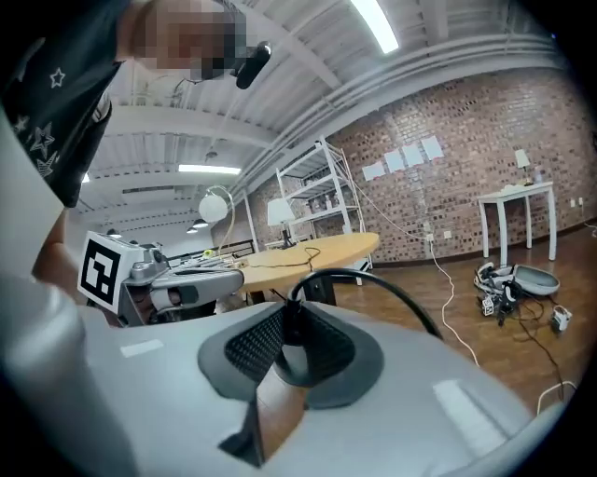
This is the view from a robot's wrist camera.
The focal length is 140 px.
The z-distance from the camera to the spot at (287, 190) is 107.5 in.
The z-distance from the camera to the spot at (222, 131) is 60.6 in.
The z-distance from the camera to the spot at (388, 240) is 66.3 in.
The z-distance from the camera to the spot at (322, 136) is 58.4 in.
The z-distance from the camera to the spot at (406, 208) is 57.8 in.
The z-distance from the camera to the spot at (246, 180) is 124.0 in.
